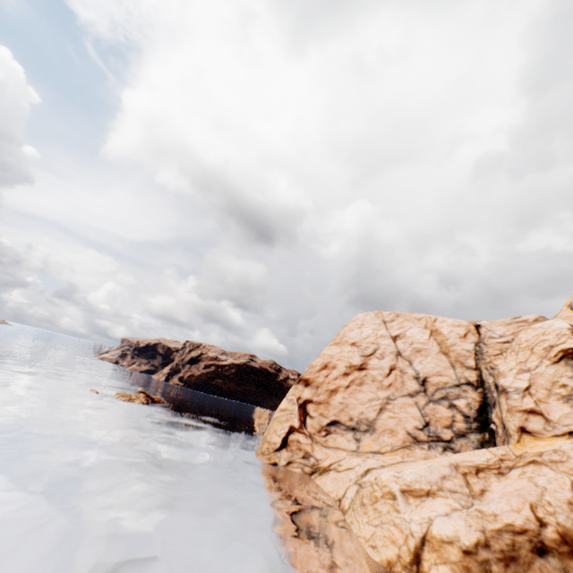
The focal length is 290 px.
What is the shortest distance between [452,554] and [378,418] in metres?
25.5

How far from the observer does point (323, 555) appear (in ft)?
59.8

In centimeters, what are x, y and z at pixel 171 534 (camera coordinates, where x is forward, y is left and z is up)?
(1659, 666, -1434)

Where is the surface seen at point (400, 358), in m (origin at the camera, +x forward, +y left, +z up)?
(48.56, -19.35, -12.22)

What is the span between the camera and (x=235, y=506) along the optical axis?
71.8 ft

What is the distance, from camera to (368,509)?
22969 mm

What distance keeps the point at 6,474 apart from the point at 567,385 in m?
45.3

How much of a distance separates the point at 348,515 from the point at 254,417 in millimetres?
46648

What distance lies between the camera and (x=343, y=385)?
4778cm

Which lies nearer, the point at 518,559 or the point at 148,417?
the point at 518,559

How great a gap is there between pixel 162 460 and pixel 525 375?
38.0 metres

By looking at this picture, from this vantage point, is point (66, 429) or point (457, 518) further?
point (66, 429)

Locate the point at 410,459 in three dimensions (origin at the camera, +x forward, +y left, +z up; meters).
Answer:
(34.19, -14.80, -20.67)

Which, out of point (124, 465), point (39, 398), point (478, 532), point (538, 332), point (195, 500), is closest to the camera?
point (478, 532)

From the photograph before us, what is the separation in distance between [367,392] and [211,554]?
34.7m

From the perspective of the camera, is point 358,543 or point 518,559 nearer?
point 518,559

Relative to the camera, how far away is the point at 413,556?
18094 millimetres

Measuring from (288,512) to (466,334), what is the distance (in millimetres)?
36757

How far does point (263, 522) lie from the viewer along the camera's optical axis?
20.6 m

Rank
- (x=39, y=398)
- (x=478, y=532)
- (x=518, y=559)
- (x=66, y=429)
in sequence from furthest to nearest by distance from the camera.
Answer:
(x=39, y=398) → (x=66, y=429) → (x=478, y=532) → (x=518, y=559)

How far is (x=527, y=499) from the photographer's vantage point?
1811 centimetres

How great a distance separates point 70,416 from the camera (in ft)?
110

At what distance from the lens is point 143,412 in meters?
45.2
